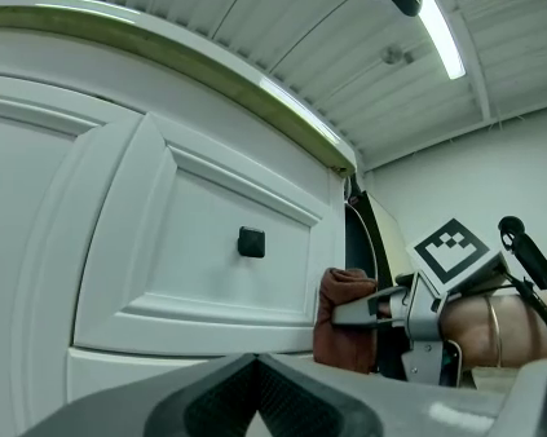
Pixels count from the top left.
the spot at 313,150 camera range (mm):
347
distance between the spot at 313,150 and the spot at 362,129 (mm):
2798
distance from camera to the spot at 263,191 (mm):
237
farthest of the spot at 129,202 and the spot at 317,95:
spot at 317,95
distant one of the spot at 101,226, the spot at 405,186:
spot at 405,186
